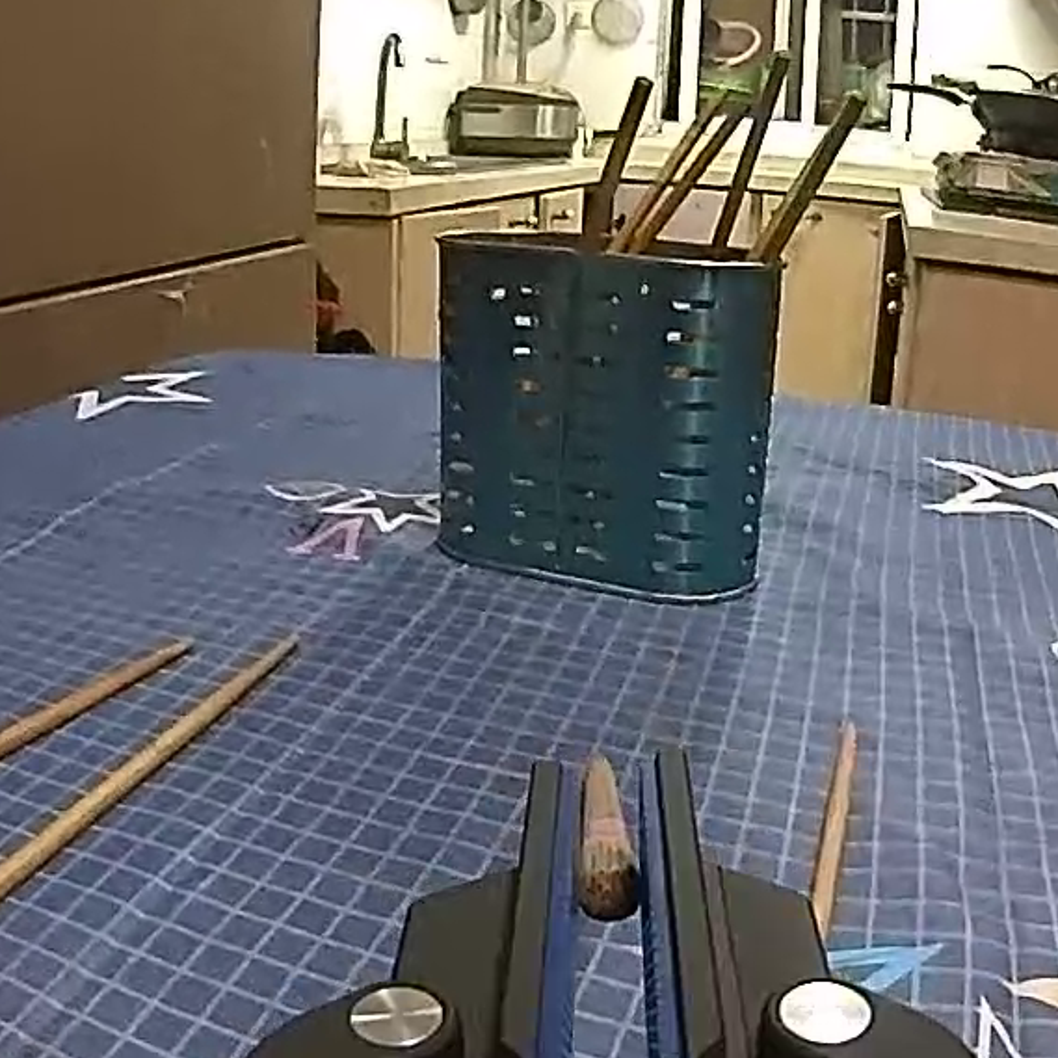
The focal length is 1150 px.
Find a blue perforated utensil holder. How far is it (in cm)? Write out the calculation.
Location: (599, 385)
Edge pixels: (442, 404), (766, 429)
Apparent span = sqrt((766 - 442)**2 + (429 - 404)**2) = 325 px
Real span ~ 13.8 cm
Depth = focal length * real span / apparent span = 1150 * 13.8 / 325 = 48.8 cm
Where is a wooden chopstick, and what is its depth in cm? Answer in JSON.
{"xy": [216, 703], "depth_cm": 36.1}
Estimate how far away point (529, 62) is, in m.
3.46
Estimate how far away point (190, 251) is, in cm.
115.1
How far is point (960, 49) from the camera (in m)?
3.19
